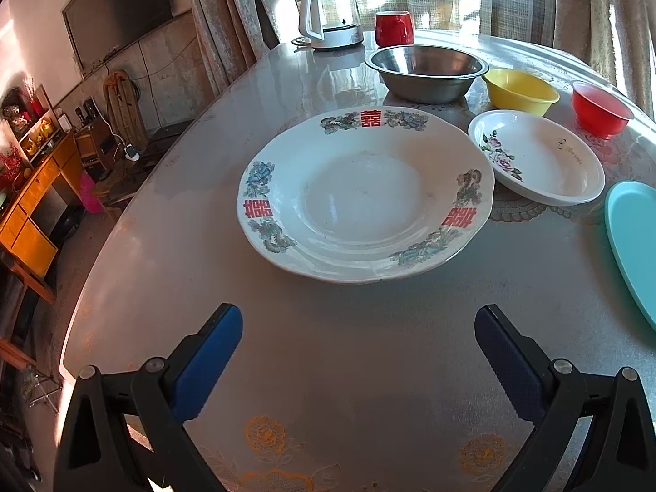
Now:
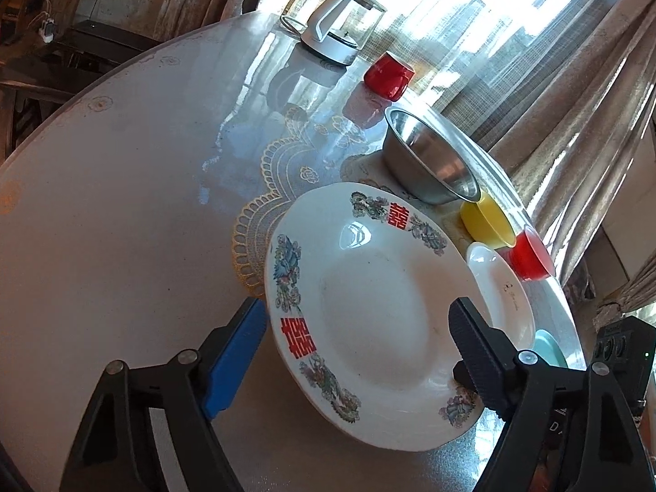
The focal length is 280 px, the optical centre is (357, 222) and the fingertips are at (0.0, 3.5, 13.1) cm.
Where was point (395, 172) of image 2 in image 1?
[402, 95]
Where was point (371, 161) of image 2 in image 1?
[387, 99]
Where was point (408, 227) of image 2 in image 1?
[383, 121]
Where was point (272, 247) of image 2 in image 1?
[247, 169]
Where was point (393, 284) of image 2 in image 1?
[377, 170]
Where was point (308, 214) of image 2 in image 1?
[280, 145]
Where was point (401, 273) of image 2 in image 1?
[387, 159]
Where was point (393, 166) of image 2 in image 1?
[397, 91]
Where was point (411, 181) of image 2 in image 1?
[416, 94]
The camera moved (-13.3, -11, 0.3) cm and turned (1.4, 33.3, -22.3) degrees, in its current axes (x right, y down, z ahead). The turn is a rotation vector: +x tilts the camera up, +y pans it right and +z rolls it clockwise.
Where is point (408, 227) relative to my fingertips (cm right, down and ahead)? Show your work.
In image 1: (383, 121)
Lens distortion: small
With the camera's turn undone = (383, 121) rotated by (-1.4, -33.3, 22.3) degrees = (255, 106)
Parallax in x = 255 - 408 = -153 px
Pixels from centre = 255 - 357 = -102 px
Depth = (focal length * move right - pixels from centre * move ahead) / parallax = (280 * (-13.3) - (-102) * 0.3) / (-153) = (-3724 - (-30.6)) / (-153) = -3693.4 / (-153) = 24.1 cm
Right of the camera = (x - centre x) * depth / focal length = (408 - 357) * 24.1 / 280 = 4.4 cm
Down from the camera = (y - centre y) * depth / focal length = (227 - 222) * 24.1 / 280 = 0.4 cm
From the fingertips = (right, down, depth) - fingertips = (4.4, 0.4, 24.1) - (0.0, 3.5, 13.1) = (4.4, -3.1, 11.0) cm
Between the fingers? no
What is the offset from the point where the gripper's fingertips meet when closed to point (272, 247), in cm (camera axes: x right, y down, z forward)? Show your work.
In image 1: (247, 169)
Lens distortion: small
With the camera's turn undone = (247, 169) rotated by (-1.4, -33.3, 22.3) degrees = (26, 49)
Parallax in x = 26 - 272 = -246 px
Pixels from centre = 26 - 357 = -331 px
Depth = (focal length * move right - pixels from centre * move ahead) / parallax = (280 * (-13.3) - (-331) * 0.3) / (-246) = (-3724 - (-99.3)) / (-246) = -3624.7 / (-246) = 14.7 cm
Right of the camera ≈ -4.7 cm
Down from the camera ≈ 1.3 cm
From the fingertips = (right, down, depth) - fingertips = (-4.7, 1.3, 14.7) - (0.0, 3.5, 13.1) = (-4.7, -2.2, 1.6) cm
Between the fingers? no
